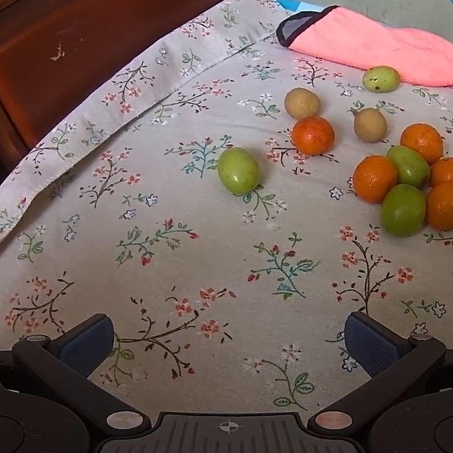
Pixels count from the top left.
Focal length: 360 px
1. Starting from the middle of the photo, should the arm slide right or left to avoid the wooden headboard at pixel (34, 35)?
right
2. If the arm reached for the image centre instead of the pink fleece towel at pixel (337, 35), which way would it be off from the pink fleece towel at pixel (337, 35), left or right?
left
